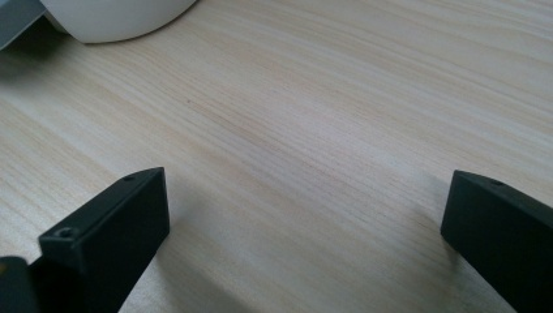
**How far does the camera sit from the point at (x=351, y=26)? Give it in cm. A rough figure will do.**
approx. 15 cm

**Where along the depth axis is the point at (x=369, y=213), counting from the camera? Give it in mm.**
approx. 104 mm

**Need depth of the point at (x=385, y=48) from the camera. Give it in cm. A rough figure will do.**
approx. 14 cm

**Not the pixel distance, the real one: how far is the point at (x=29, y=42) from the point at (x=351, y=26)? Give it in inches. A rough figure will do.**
approx. 7 in

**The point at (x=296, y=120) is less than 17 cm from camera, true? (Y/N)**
Y

